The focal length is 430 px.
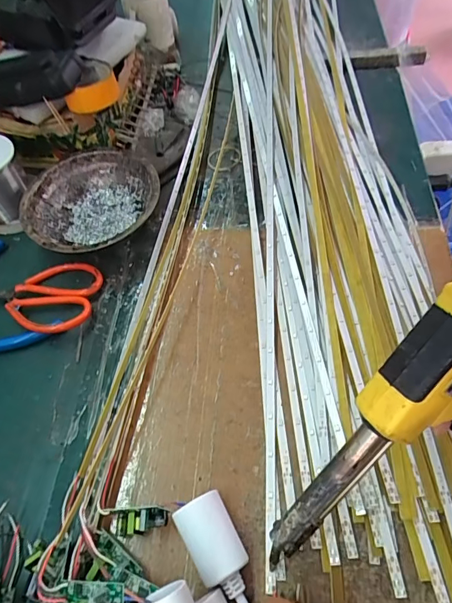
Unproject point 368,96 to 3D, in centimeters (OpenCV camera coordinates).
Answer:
(17.0, -24.4, 51.0)

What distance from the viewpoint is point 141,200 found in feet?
1.405

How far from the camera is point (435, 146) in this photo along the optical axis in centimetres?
53.0

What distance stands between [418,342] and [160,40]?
56.7 centimetres

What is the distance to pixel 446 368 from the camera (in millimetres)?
192

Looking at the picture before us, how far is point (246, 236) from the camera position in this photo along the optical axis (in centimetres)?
39.9

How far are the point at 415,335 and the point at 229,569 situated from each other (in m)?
0.159

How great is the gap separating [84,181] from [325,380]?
314 mm

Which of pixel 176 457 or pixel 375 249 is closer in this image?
pixel 176 457

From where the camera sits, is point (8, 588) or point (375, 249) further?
point (375, 249)

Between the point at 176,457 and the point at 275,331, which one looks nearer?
the point at 176,457

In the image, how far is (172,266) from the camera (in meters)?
0.377

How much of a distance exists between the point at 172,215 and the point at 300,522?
0.295 m

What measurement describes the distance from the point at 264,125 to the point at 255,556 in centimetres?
40.6

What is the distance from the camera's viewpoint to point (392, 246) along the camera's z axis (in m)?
0.369

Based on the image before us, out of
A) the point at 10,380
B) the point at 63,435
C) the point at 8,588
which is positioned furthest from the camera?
the point at 10,380

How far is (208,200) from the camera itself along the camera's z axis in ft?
1.418

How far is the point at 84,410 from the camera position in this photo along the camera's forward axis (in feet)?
1.050

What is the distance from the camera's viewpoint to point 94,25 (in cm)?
43.9

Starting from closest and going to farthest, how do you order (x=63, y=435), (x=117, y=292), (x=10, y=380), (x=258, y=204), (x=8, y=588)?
1. (x=8, y=588)
2. (x=63, y=435)
3. (x=10, y=380)
4. (x=117, y=292)
5. (x=258, y=204)

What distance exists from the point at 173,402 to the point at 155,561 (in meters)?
0.100

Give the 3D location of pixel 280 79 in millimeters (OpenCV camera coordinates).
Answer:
(66, -273, 524)

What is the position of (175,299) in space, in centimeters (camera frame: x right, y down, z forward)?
(-4.3, -0.2, 36.2)
